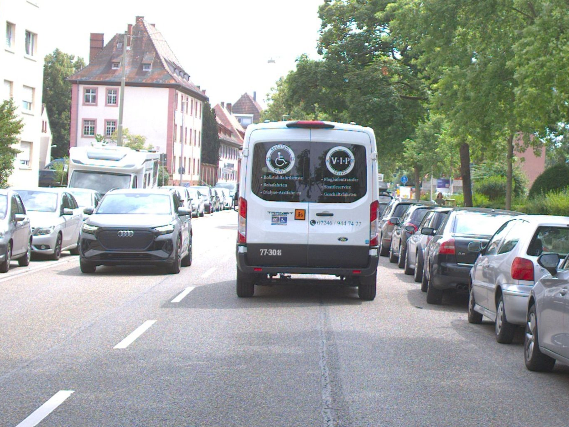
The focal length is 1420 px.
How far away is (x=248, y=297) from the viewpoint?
69.5 ft

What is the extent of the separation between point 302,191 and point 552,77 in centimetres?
1596

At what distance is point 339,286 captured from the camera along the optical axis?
786 inches

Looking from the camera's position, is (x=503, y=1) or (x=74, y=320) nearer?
(x=74, y=320)

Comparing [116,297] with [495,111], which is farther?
[495,111]

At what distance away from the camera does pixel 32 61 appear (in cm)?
7005

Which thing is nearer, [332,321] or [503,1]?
[332,321]

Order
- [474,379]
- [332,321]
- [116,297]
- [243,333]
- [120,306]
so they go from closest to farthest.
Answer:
[474,379]
[243,333]
[332,321]
[120,306]
[116,297]

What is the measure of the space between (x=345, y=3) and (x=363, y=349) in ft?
157

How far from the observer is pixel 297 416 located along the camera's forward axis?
9.60 metres

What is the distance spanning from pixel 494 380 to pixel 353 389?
1.71m

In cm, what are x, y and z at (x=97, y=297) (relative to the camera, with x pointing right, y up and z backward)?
(-279, -125, -2133)

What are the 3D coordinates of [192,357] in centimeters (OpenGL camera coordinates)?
(-85, -132, -1317)

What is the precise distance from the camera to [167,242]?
2700cm

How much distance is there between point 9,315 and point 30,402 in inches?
307

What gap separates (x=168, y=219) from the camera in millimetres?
27465

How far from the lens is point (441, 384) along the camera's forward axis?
11545 millimetres

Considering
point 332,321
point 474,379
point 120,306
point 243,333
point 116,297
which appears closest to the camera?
point 474,379

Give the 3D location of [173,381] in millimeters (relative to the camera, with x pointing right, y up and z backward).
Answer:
(-901, -1357, -11567)

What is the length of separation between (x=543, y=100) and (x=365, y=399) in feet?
77.6

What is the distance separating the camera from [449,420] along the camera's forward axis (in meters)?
9.62

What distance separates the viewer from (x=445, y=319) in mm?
18338

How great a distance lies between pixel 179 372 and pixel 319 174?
7153 millimetres
